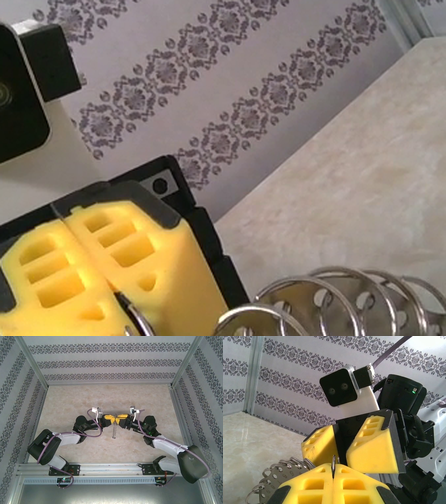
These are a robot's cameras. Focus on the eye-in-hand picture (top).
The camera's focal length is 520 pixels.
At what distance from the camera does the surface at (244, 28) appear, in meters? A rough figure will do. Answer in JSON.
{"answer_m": 0.78}

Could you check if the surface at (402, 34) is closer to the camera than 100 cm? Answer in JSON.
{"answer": true}

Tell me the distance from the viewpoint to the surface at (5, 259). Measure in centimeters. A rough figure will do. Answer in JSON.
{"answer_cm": 13}

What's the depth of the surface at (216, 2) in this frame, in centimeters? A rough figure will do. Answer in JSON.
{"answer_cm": 76}

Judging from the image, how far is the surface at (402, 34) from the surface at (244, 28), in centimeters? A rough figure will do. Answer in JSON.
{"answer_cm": 27}

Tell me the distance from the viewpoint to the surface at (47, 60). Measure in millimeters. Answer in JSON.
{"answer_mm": 167}

